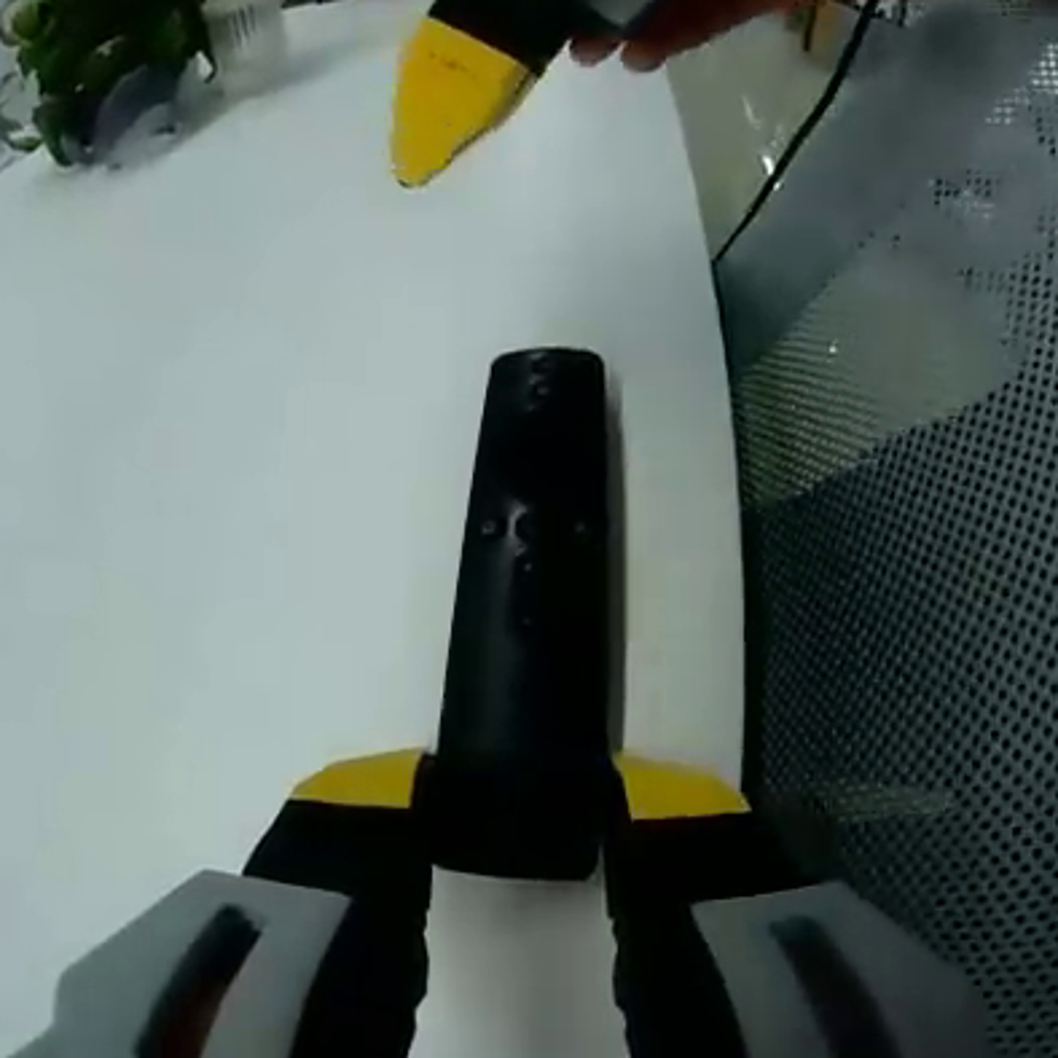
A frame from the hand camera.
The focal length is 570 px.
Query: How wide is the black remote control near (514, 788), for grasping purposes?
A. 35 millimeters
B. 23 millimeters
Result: A
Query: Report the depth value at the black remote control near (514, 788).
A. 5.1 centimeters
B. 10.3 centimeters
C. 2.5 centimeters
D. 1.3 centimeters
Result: B
